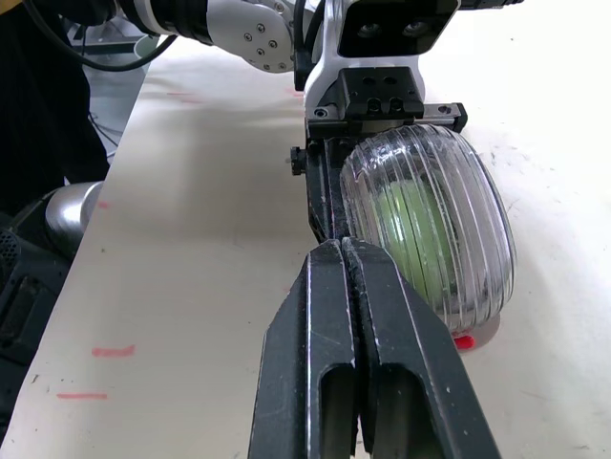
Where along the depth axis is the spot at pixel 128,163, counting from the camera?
About 25.3 cm

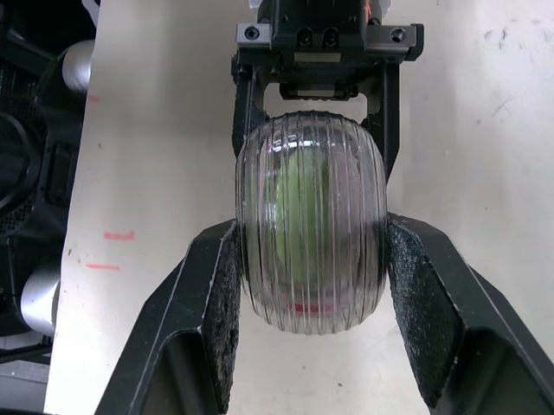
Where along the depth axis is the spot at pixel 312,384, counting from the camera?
About 18.7 cm

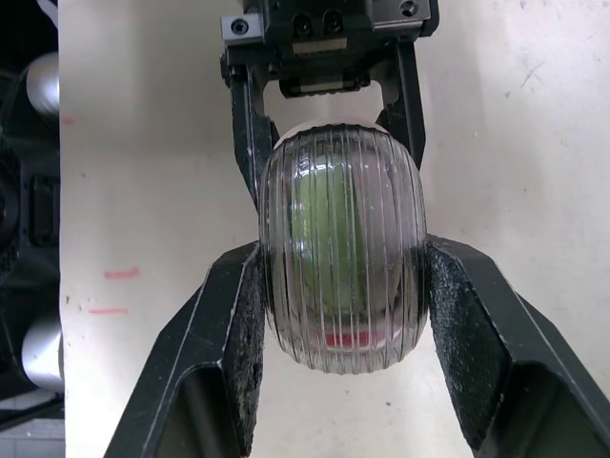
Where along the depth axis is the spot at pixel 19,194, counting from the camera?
About 29.0 cm

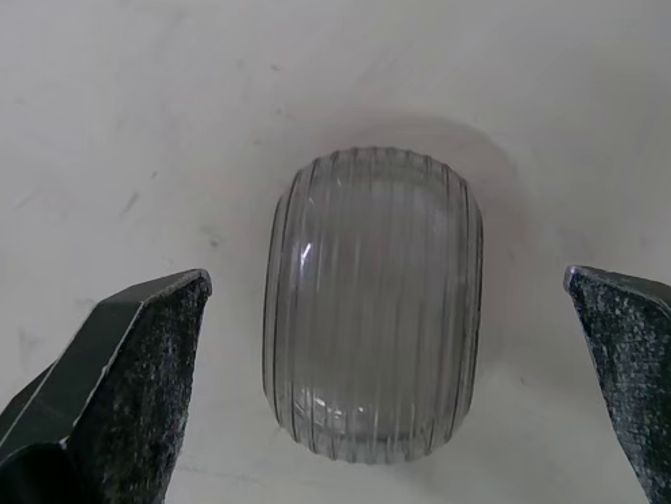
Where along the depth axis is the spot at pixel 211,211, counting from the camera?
About 13.5 cm

